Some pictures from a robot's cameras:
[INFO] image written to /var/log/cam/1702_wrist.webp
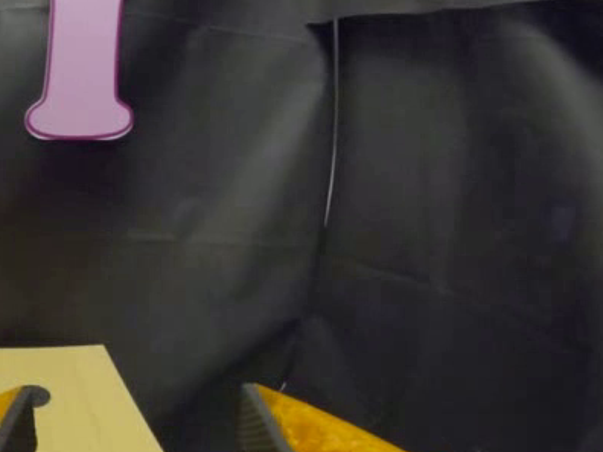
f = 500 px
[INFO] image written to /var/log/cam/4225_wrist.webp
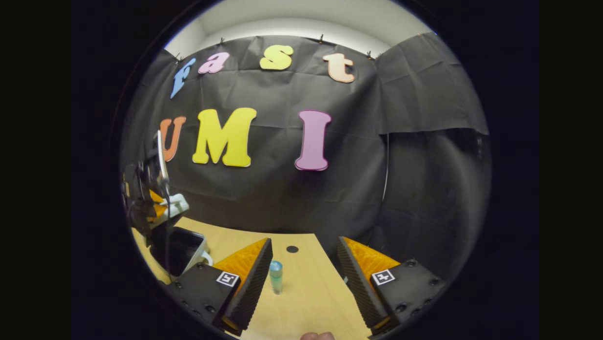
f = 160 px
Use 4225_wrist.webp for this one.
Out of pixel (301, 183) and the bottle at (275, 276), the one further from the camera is pixel (301, 183).
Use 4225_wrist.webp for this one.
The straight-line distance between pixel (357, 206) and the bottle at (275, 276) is 26.5 inches.
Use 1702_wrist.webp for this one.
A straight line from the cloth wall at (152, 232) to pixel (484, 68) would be 24.0 inches long.
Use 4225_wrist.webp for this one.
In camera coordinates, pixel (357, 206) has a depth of 33.6 inches.
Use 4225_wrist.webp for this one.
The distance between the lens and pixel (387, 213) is 31.9 inches.
